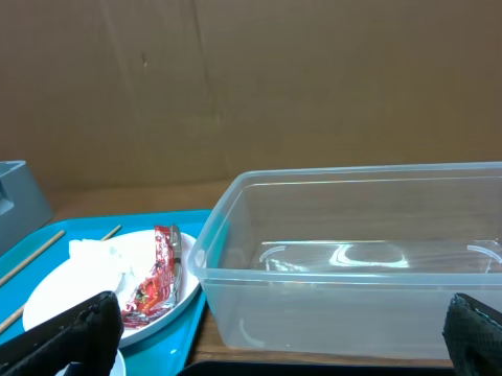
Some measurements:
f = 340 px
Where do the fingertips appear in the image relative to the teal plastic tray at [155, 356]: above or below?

The fingertips appear above the teal plastic tray at [155, 356] in the image.

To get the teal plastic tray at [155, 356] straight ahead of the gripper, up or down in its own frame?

In the gripper's frame, pointing straight at the teal plastic tray at [155, 356] requires the gripper to move down.

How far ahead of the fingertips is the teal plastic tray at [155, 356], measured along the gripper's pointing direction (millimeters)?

Close to 140 millimeters.

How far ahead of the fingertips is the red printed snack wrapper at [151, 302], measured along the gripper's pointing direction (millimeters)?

Close to 193 millimeters.

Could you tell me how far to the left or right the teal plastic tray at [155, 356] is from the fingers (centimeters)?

Something like 11 centimeters to the left.

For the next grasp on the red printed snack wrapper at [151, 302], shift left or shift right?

Going by the photo, left.

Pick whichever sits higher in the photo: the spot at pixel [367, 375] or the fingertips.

In the photo, the fingertips appear higher than the spot at pixel [367, 375].

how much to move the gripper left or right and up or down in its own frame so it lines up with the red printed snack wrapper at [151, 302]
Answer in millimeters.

It's 135 millimeters to the left and 181 millimeters down in the gripper's frame.

